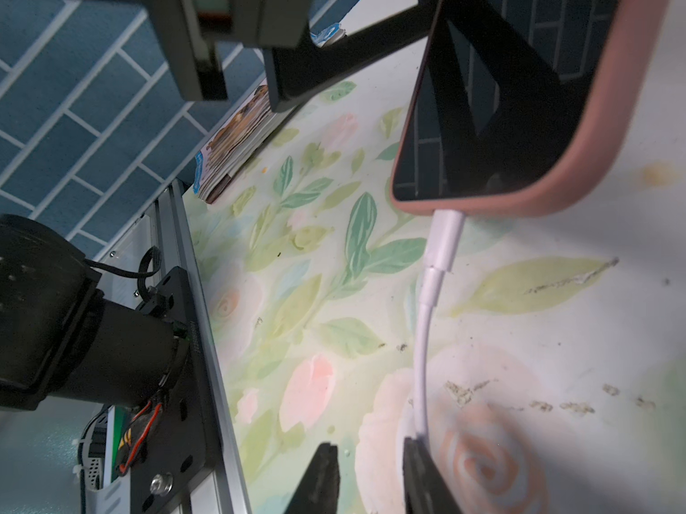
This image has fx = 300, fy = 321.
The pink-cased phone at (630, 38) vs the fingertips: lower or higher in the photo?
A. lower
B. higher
B
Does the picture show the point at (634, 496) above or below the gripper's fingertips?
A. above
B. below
B
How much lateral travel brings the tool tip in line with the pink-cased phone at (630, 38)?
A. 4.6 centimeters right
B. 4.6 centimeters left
A
